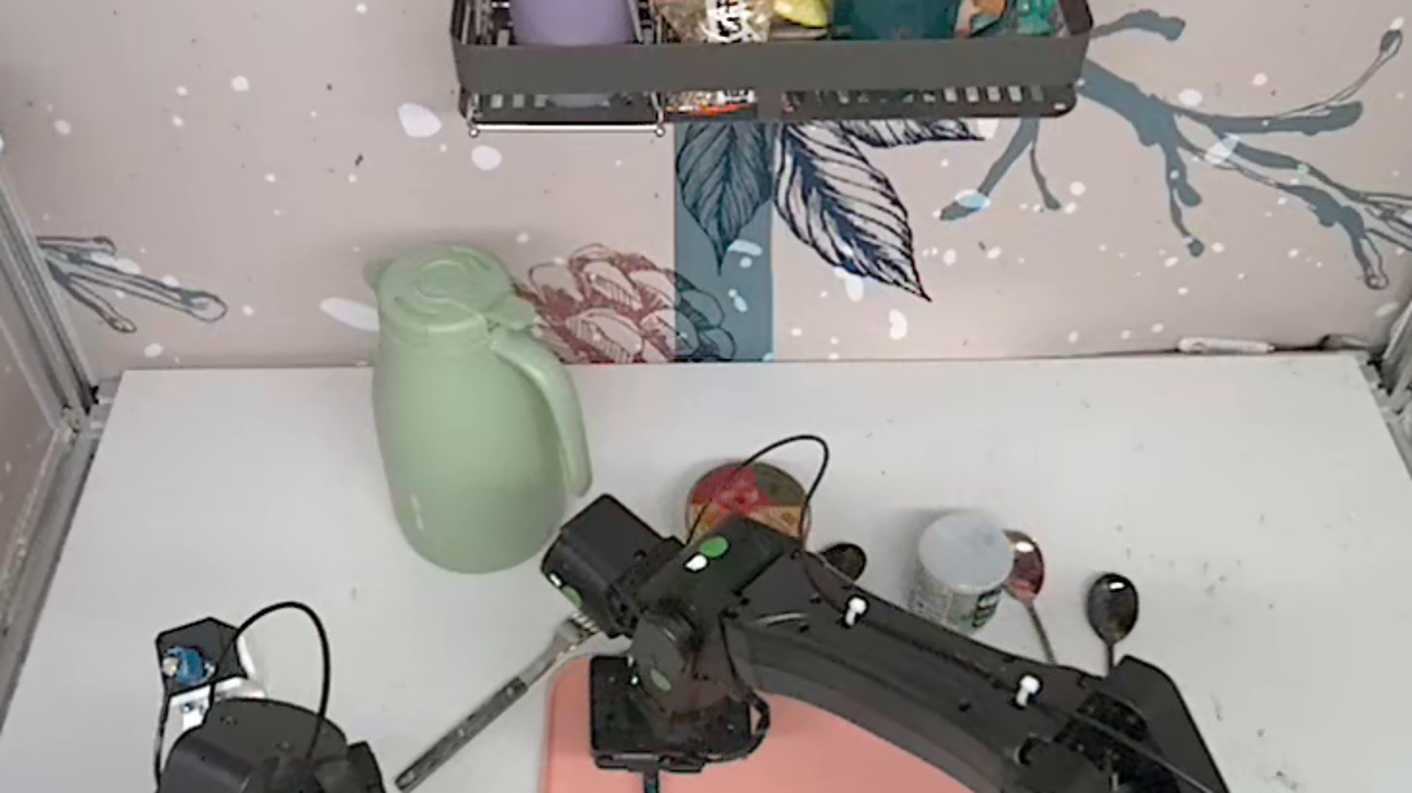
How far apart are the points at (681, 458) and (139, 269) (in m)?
0.488
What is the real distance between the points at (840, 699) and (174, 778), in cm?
30.8
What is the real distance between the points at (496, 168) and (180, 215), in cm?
26.1
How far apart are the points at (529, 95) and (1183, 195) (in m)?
0.592
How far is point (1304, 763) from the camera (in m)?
0.990
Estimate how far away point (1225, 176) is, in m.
1.173
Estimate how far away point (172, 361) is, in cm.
126.1
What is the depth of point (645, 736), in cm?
86.2
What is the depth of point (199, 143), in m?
1.106
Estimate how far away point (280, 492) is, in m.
1.164
